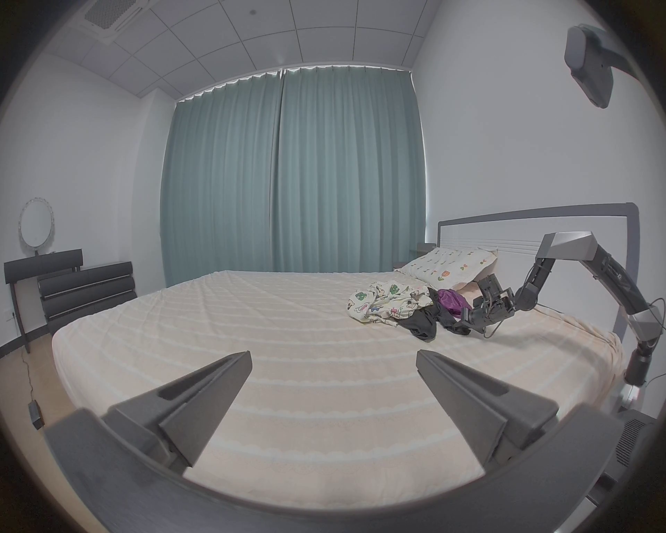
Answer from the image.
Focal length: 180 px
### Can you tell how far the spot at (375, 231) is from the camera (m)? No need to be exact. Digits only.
1.8

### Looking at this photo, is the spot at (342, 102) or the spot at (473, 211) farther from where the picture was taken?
spot at (342, 102)

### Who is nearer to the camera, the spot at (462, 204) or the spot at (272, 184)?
spot at (462, 204)

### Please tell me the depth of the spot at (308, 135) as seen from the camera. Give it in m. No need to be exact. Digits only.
1.7

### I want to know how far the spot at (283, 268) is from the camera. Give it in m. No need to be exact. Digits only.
1.9

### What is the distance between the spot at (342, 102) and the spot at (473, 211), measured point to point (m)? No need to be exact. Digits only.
1.8

